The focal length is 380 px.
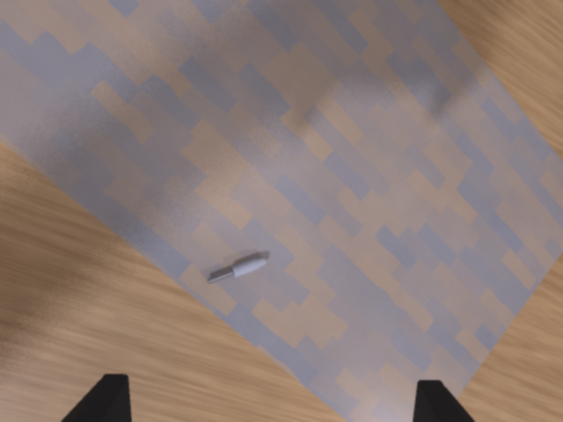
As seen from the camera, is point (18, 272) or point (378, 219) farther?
point (378, 219)

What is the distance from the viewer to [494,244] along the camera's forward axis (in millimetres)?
316

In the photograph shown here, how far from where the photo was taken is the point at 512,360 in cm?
32.8

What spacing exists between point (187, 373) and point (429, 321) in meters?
0.187

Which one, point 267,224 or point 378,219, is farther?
point 378,219

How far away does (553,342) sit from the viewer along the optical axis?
0.339 metres

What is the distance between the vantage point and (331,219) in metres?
0.277

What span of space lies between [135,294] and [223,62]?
16.1cm

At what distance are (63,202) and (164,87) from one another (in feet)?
0.310

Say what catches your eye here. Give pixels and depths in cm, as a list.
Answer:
- plug (239,269): 25.3 cm

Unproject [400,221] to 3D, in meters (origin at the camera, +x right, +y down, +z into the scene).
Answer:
(0.091, 0.008, 0.292)

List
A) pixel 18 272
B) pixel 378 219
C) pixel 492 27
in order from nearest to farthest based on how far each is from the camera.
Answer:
1. pixel 18 272
2. pixel 378 219
3. pixel 492 27

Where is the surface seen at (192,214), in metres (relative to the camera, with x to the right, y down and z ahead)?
(-0.059, 0.002, 0.251)

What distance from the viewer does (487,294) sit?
31.6cm

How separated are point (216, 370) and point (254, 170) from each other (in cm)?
13.9

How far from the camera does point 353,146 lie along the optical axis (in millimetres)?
279

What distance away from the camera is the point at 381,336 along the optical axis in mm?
292

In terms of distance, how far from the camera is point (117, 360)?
0.244m
